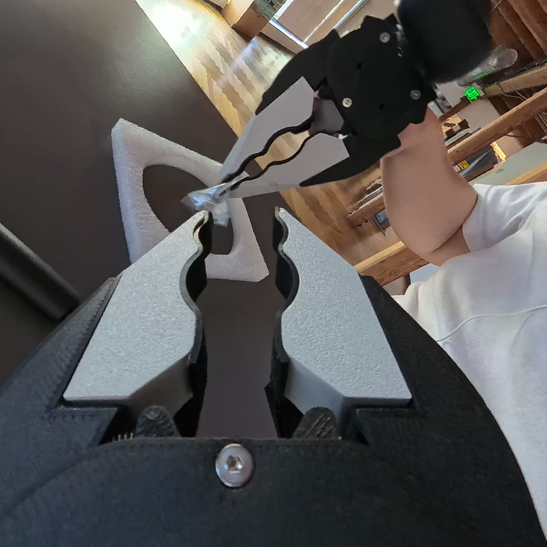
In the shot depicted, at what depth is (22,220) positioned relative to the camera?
14.3 centimetres

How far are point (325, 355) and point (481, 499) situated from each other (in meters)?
0.032

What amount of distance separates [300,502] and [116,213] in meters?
0.185

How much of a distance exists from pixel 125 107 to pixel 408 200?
28.3 centimetres

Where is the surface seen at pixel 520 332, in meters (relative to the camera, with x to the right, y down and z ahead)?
(0.173, 0.040, 0.251)

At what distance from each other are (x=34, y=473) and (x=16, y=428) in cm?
1.0

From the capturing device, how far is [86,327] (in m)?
0.077

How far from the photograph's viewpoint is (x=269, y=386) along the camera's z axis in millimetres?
221

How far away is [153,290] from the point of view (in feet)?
0.288

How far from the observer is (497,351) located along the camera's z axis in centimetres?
25.3

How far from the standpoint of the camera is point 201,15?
13.628ft

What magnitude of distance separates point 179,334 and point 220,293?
153 millimetres

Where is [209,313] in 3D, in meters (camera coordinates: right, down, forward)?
(-0.043, 0.025, 0.212)

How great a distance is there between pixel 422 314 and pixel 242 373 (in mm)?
192

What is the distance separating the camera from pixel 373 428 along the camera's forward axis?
64 millimetres

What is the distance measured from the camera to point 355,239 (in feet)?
13.762

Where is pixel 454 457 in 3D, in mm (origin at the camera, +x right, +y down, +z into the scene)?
(30, 31, 61)

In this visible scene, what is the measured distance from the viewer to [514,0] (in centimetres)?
440.1
